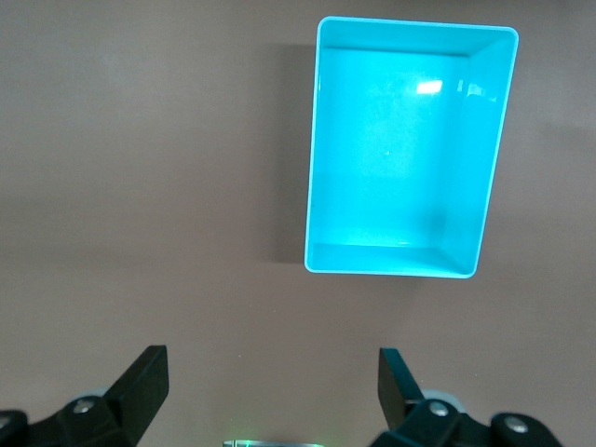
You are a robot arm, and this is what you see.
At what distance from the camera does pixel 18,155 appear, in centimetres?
Roughly 55.3 centimetres from the viewpoint.

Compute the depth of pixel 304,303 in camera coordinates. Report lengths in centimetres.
Pixel 304,303 sits about 62.1 centimetres away.

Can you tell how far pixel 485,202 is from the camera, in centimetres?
It's roughly 46.5 centimetres from the lens.

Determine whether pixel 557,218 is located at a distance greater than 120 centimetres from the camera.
No

